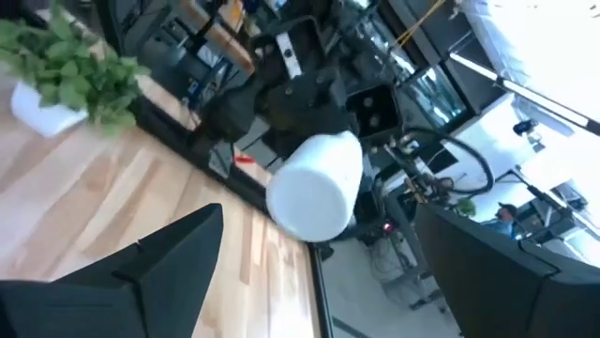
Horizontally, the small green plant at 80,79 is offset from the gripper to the left.
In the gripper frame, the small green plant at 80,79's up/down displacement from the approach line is one inch up.
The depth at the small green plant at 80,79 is thirteen inches.
